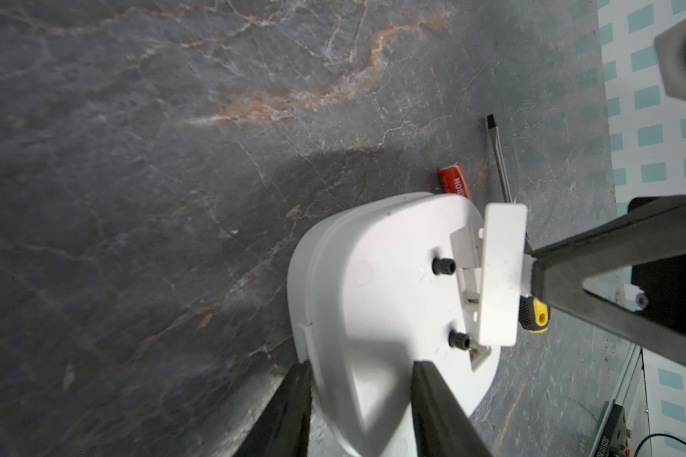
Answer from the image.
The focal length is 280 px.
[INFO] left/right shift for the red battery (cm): 5.9 to the right
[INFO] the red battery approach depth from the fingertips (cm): 10.0
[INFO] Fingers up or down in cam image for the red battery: up
